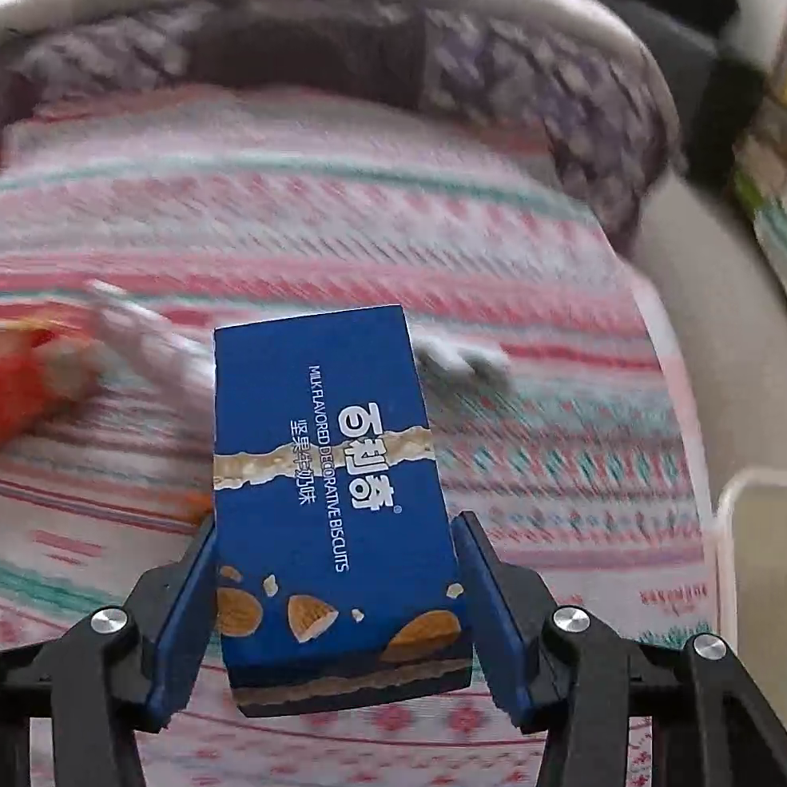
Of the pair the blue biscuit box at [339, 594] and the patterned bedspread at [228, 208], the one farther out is the patterned bedspread.
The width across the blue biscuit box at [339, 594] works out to 2.1 inches.
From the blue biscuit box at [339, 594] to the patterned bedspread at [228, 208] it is 11.4 inches.
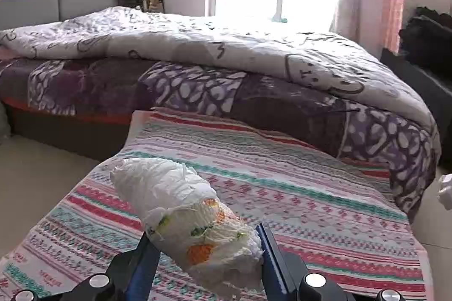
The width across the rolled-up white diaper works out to 1.2 inches.
